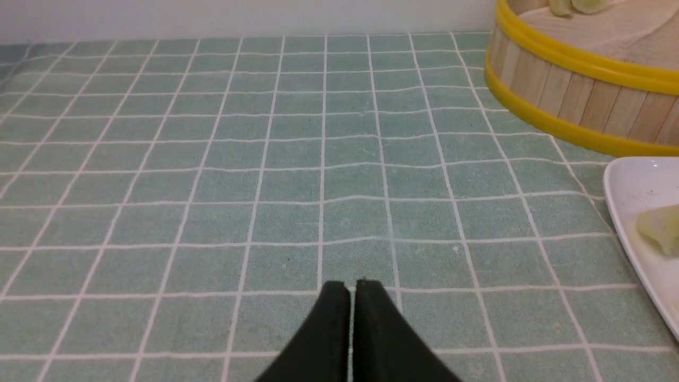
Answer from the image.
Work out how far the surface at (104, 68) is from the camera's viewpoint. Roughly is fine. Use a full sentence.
In this image, the depth of the surface at (104, 68) is roughly 46 centimeters.

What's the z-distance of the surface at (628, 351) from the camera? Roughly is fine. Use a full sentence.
Looking through the camera, the surface at (628, 351) is about 25 centimeters away.

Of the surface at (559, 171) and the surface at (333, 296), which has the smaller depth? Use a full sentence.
Between the surface at (559, 171) and the surface at (333, 296), the one that comes first in depth is the surface at (333, 296).

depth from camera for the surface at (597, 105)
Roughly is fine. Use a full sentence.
From where the picture was taken, the surface at (597, 105) is about 36 centimeters away.

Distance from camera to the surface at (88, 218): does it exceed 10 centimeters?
yes

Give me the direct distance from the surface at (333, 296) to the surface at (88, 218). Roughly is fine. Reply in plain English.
Straight-line distance, the surface at (333, 296) to the surface at (88, 218): 27 centimeters.

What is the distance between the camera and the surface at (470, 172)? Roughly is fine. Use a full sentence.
As far as I can tell, the surface at (470, 172) is 35 centimeters from the camera.

